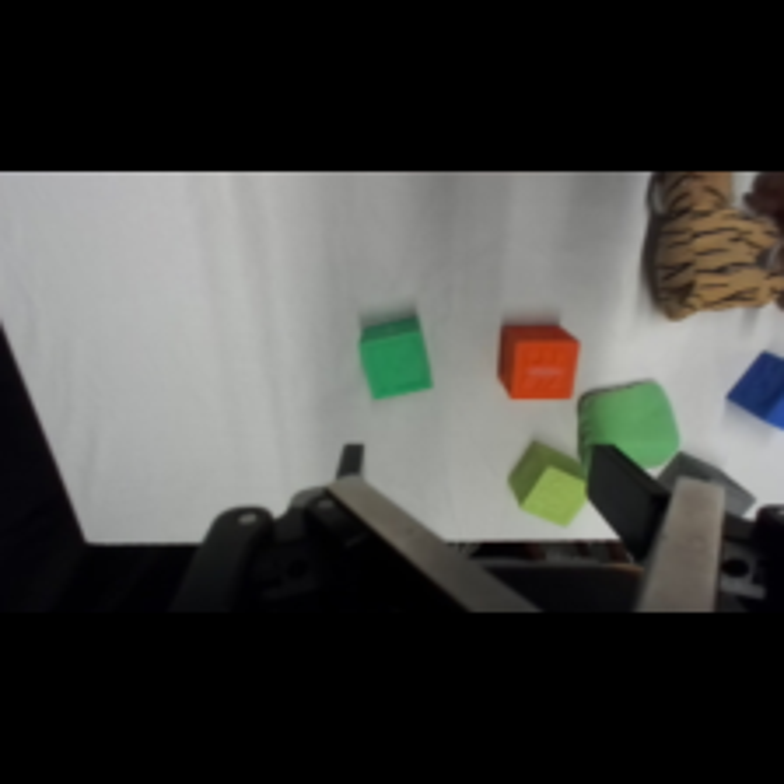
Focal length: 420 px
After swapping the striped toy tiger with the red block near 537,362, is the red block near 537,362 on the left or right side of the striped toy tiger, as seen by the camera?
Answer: right
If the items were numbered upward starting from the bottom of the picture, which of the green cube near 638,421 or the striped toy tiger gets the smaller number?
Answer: the green cube
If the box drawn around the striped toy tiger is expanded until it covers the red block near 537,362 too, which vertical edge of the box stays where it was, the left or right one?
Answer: right
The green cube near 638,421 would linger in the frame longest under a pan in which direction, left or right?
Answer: right
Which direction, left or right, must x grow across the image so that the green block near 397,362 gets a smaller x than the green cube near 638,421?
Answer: right
